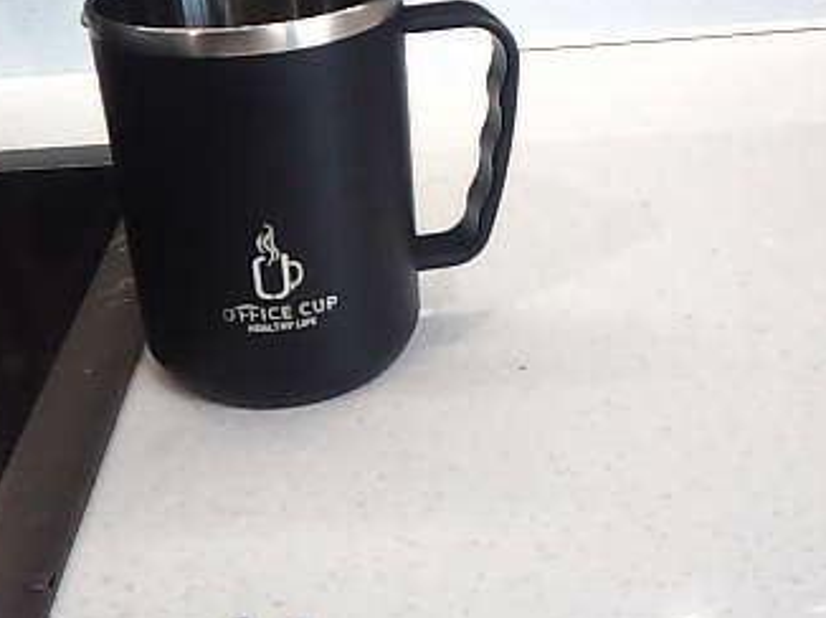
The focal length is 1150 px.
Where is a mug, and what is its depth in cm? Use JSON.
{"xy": [252, 69], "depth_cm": 27.5}
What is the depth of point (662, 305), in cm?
36.0
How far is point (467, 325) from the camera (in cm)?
35.6
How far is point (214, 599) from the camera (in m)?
0.256
